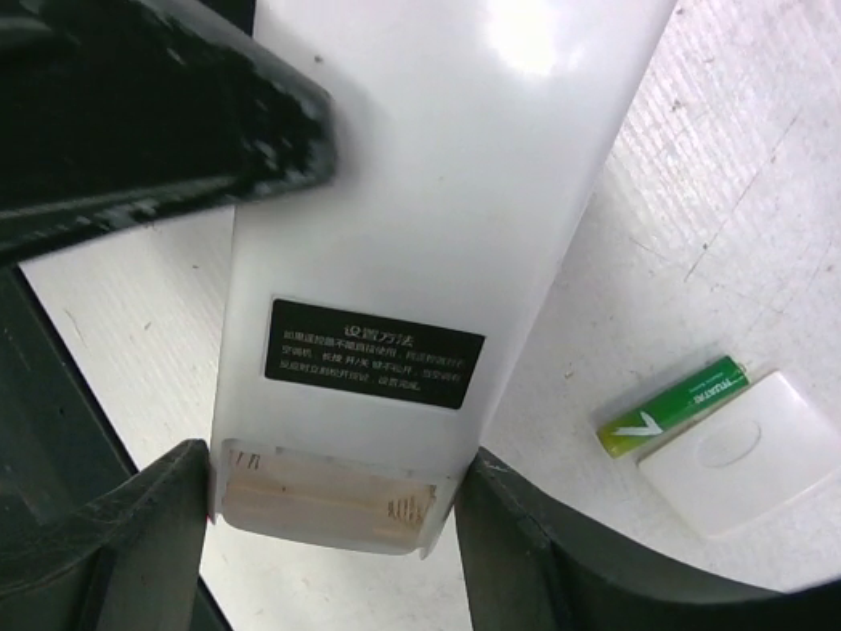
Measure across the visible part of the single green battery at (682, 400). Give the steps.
Actual size ≈ 4.2 cm
Edge pixels: (603, 445), (739, 369)
Apparent size = √((739 - 603)² + (445 - 369)²) = 156 px
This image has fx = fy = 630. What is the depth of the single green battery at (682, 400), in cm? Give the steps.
Distance = focal length · actual size / apparent size = 630 · 4.2 / 156 = 17.0 cm
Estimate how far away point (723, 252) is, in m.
0.174
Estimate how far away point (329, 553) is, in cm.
24.4
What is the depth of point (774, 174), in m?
0.166
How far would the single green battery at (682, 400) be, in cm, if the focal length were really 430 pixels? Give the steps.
Distance = focal length · actual size / apparent size = 430 · 4.2 / 156 = 11.6 cm
